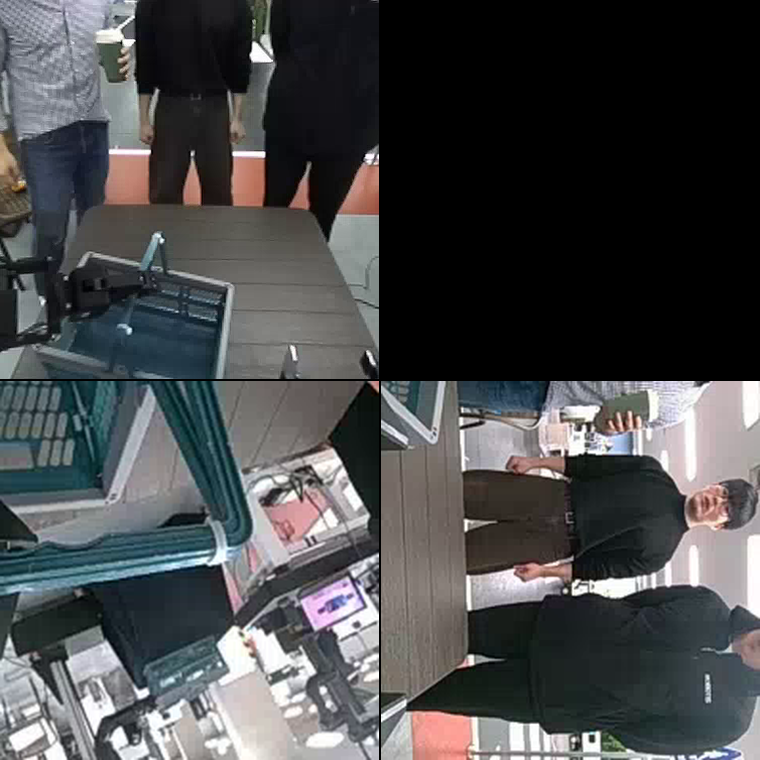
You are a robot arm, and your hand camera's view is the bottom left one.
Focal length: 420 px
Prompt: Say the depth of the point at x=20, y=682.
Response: 14.9 ft

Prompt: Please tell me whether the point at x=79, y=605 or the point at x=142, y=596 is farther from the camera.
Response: The point at x=79, y=605

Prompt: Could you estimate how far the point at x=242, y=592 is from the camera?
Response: 7.9 ft

